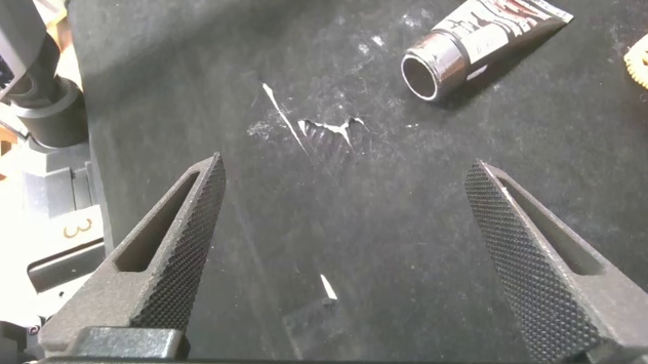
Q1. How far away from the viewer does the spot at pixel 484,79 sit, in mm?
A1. 275

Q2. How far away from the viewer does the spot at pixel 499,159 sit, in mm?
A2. 248

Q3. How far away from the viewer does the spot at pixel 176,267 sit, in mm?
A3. 83

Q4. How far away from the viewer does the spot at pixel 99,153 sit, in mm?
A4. 408

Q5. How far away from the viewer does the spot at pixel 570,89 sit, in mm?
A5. 248

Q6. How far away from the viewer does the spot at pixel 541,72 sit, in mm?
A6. 261

